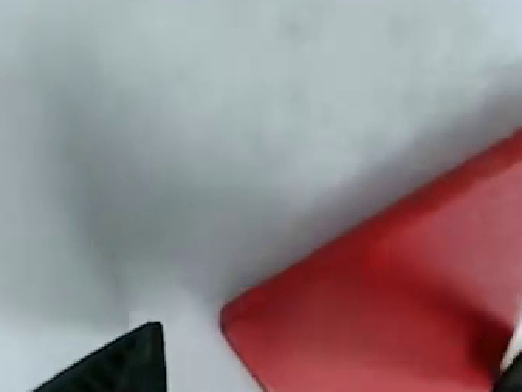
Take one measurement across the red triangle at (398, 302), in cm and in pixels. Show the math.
True size ≈ 4.1 cm
Endpoints: (298, 262), (507, 346)
Size in pixels = √((507 − 298)² + (346 − 262)²) = 225 px
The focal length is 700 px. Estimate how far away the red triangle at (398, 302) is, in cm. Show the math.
Depth = focal length × true size / size in pixels = 700 × 4.1 / 225 = 12.8 cm
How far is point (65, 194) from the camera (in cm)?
11.6
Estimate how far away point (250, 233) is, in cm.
11.9
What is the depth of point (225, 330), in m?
0.12
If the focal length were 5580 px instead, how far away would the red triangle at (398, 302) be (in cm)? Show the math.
Depth = focal length × true size / size in pixels = 5580 × 4.1 / 225 = 101.7 cm
